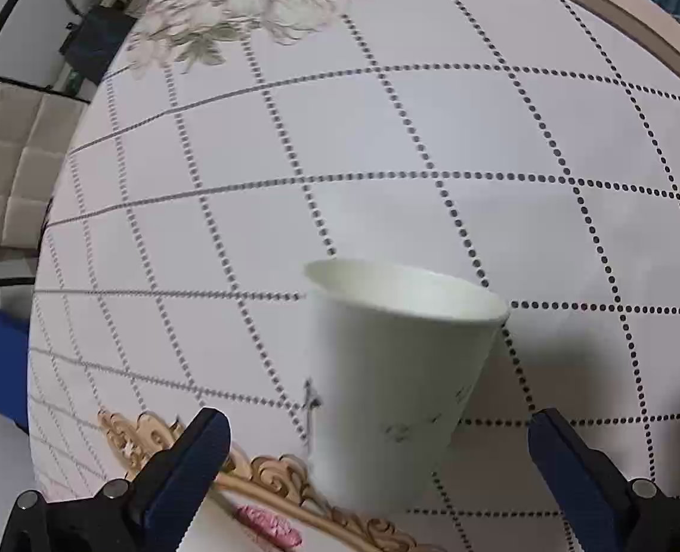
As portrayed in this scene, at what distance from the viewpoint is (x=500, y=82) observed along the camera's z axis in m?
0.142

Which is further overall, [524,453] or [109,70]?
[109,70]

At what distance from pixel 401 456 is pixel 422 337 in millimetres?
44

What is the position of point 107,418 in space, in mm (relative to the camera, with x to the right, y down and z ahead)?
(-187, 106, 231)

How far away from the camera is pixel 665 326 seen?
4.75 inches

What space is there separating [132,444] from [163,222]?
16.7cm

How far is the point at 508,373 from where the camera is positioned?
0.480 ft

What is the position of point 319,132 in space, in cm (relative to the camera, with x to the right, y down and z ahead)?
(-1.1, -7.0, 16.9)

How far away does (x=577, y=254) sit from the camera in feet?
0.444

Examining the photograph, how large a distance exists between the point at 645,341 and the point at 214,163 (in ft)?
0.782

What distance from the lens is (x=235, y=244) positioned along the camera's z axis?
184 millimetres

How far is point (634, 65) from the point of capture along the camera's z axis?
118 millimetres

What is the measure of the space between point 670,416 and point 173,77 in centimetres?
35.3

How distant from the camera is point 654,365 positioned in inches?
4.83

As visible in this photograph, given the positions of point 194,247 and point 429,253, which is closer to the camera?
point 429,253

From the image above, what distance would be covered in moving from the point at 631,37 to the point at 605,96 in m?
0.051

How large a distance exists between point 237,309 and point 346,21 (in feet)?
0.542

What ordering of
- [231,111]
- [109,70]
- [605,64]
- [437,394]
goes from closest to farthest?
[437,394] → [605,64] → [231,111] → [109,70]

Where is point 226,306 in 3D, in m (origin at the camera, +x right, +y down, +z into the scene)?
(-0.060, 0.016, 0.188)

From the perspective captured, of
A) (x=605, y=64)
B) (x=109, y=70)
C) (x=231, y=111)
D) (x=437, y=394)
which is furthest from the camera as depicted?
(x=109, y=70)

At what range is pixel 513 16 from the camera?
5.37 inches

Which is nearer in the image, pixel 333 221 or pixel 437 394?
pixel 437 394

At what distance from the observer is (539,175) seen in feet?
0.456
